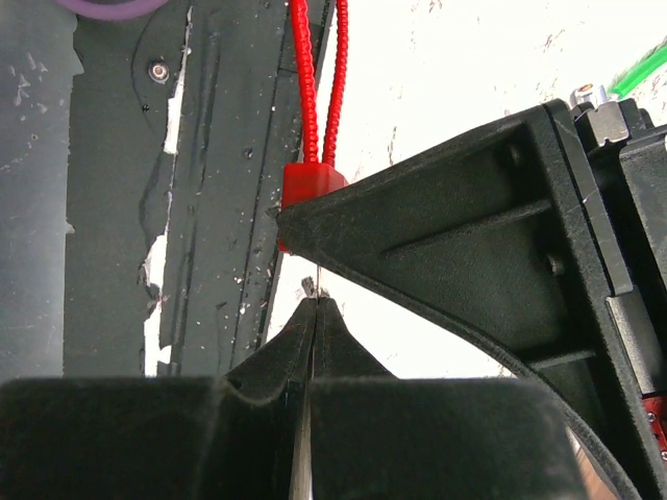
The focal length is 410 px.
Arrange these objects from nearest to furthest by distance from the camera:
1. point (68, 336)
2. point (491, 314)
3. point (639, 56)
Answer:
point (491, 314) < point (68, 336) < point (639, 56)

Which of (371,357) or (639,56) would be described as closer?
(371,357)

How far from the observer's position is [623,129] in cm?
9.1

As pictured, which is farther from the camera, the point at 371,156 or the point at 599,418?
the point at 371,156

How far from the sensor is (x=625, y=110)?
0.300ft

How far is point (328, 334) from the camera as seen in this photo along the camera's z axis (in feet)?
0.341

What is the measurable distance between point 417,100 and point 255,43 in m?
0.127

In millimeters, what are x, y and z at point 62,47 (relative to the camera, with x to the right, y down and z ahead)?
(-162, -121, 238)

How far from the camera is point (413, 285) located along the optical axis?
12.0 cm

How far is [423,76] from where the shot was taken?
0.312 metres

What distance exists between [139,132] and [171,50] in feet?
0.183

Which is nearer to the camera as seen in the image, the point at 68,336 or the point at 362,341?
the point at 68,336

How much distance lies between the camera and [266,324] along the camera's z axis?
34.0cm

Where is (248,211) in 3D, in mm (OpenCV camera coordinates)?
(-66, -30, 306)

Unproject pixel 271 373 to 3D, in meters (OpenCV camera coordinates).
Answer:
(-0.013, 0.024, 0.080)

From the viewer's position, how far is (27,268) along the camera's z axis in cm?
26.9

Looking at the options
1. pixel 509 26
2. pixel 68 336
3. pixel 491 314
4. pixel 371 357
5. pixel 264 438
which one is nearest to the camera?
pixel 264 438

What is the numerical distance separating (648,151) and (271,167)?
24.6cm

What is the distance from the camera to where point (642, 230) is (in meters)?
0.096

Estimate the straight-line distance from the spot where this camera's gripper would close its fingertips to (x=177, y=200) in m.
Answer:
0.182

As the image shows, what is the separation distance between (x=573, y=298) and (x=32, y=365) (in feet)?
1.121

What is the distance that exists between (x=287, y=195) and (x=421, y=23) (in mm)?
233

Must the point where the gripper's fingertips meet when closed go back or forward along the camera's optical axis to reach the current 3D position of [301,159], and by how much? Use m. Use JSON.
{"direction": "forward", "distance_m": 0.163}

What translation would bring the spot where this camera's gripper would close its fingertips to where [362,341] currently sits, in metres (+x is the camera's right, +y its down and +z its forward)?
(0.030, 0.061, 0.224)

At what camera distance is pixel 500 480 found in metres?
0.029

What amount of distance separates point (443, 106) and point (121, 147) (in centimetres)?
23.8

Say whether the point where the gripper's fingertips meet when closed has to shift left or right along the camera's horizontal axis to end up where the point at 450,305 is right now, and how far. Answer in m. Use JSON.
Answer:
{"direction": "right", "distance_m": 0.039}
